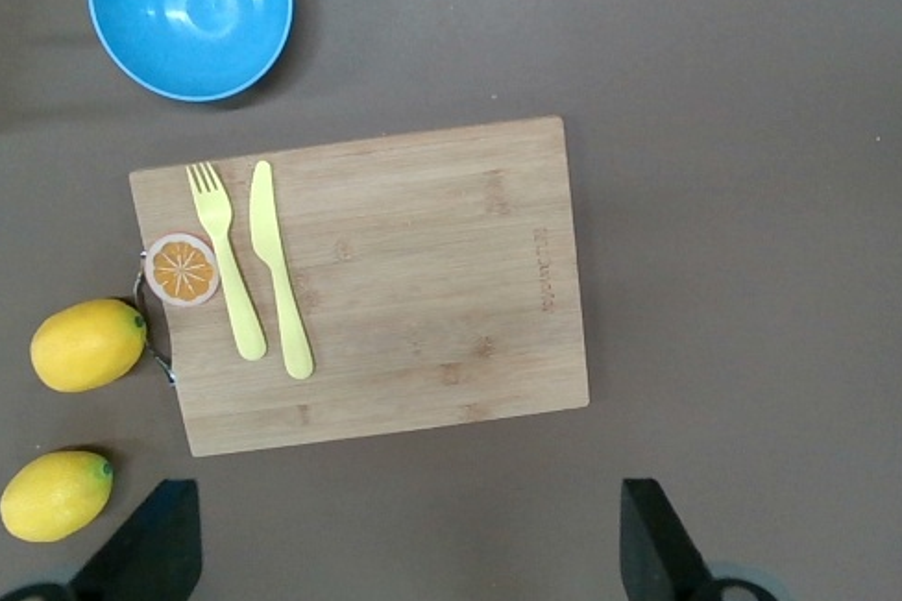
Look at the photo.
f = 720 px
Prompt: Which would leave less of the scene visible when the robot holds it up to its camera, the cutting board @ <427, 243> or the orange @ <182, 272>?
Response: The cutting board

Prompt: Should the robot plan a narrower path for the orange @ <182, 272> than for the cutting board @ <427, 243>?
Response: Yes

